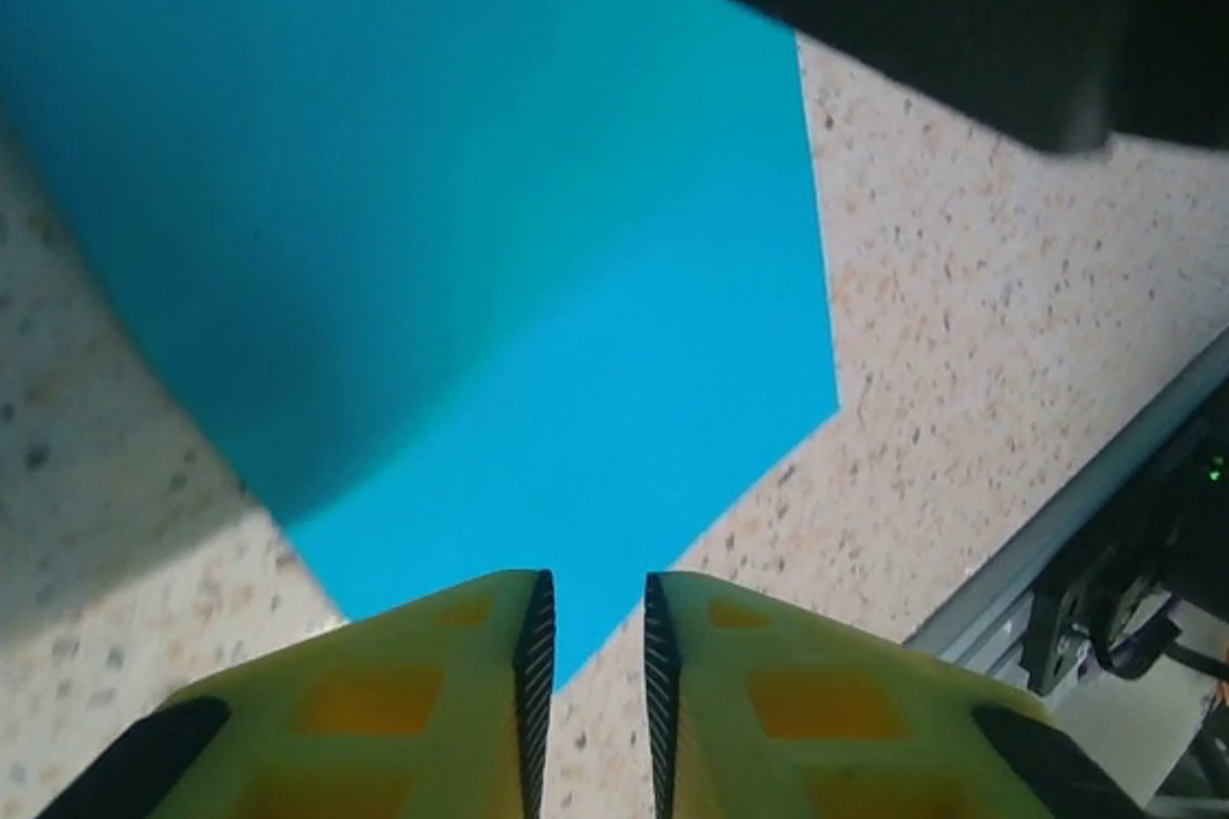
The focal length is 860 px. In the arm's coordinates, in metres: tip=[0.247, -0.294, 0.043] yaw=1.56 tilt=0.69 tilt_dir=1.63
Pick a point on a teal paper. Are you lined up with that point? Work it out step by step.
Teal paper: at (434, 189)
Going straight down, the gripper lands at: (448, 473)
Error right in the image ~ 0.002 m
Error up in the image ~ 0.039 m
Image right, in the arm's axes = (cos(yaw), sin(yaw)) = (cos(1.56), sin(1.56)) = (0.011, 1.000)
Image up, in the arm's axes = (-sin(yaw), cos(yaw)) = (-1.000, 0.011)
Move = error right * image right + error up * image up = 0.002 * (0.011, 1.000) + 0.039 * (-1.000, 0.011) = (-0.039, 0.002) m
Target = tip + move = (0.247, -0.294) + (-0.039, 0.002) = (0.208, -0.292) m
Distance to move = sqrt((-0.039)**2 + 0.002**2) = 0.039 m
Lined up (within 0.02 m)? 0.039 >= 0.02, so no
